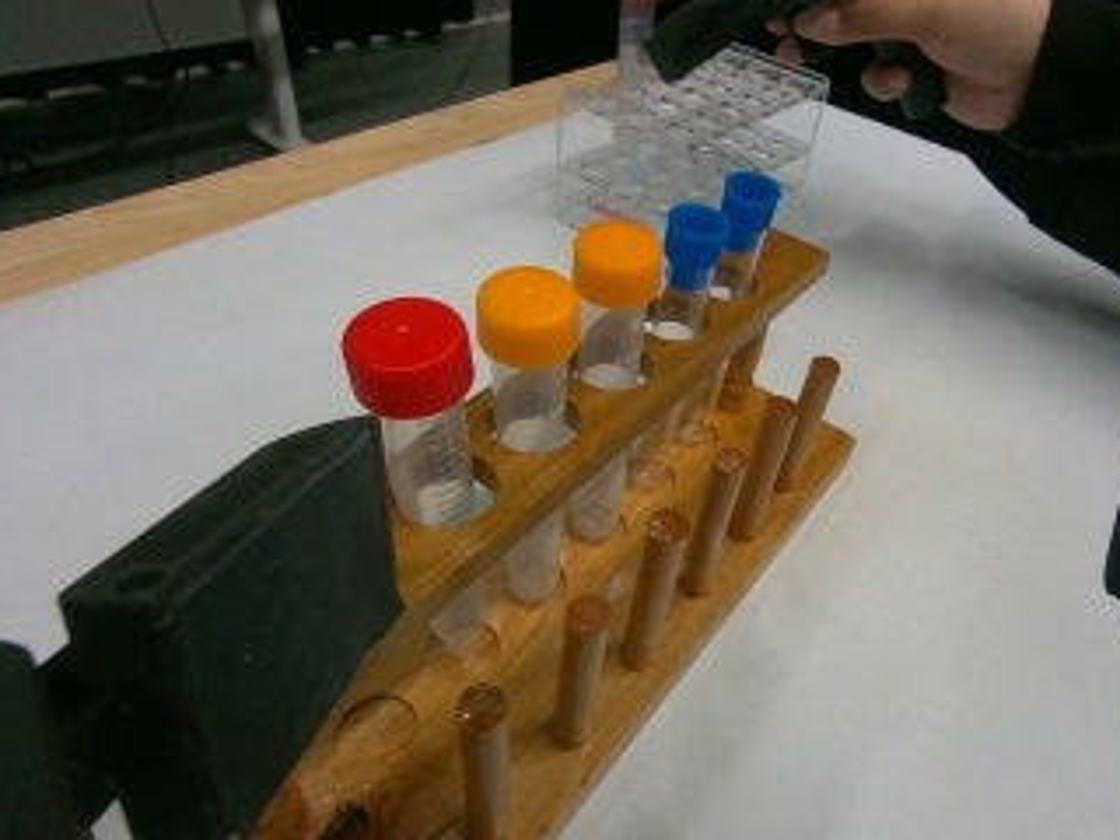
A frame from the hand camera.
The real width of the red cap is roughly 2.0 cm.
In camera coordinates, the red cap has a depth of 12.4 cm.
